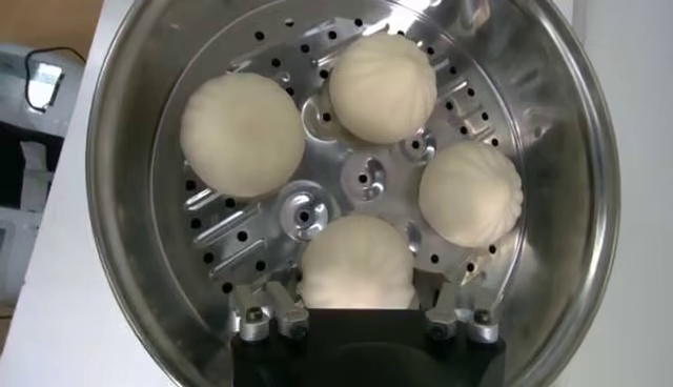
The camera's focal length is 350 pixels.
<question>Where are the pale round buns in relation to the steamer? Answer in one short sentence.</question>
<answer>The buns are in the steamer, on its perforated surface.</answer>
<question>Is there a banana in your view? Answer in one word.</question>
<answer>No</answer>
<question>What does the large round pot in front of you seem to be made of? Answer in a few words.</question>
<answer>Shiny metal, likely stainless steel</answer>
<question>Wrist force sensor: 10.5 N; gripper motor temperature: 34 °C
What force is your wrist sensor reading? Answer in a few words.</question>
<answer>10.5 N</answer>
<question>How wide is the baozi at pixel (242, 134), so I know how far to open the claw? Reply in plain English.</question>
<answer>Around 0.070 m, I'd say.</answer>
